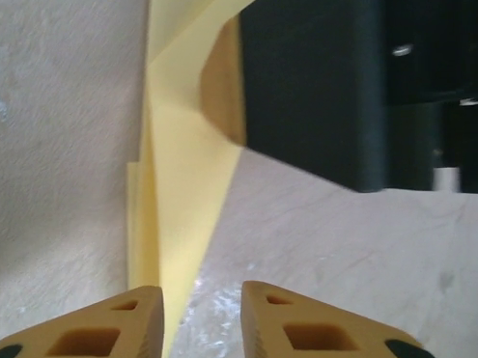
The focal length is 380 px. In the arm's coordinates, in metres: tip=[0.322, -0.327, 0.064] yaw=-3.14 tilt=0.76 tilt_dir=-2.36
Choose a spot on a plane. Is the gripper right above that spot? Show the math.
Plane: pixel (180, 183)
Spot straight below the gripper: (120, 262)
Offset right in the picture ~ 0.024 m
Offset up in the picture ~ 0.028 m
Picture right, in the arm's axes = (cos(yaw), sin(yaw)) = (cos(-3.14), sin(-3.14)) = (-1.000, -0.002)
Picture up, in the arm's axes = (-sin(yaw), cos(yaw)) = (0.002, -1.000)
Move = offset right * picture right + offset up * picture up = 0.024 * (-1.000, -0.002) + 0.028 * (0.002, -1.000) = (-0.024, -0.028) m
Target = tip + move = (0.322, -0.327) + (-0.024, -0.028) = (0.298, -0.355) m
Length of the move = sqrt((-0.024)**2 + (-0.028)**2) = 0.037 m
Lined up (within 0.02 m)? 0.037 >= 0.02, so no
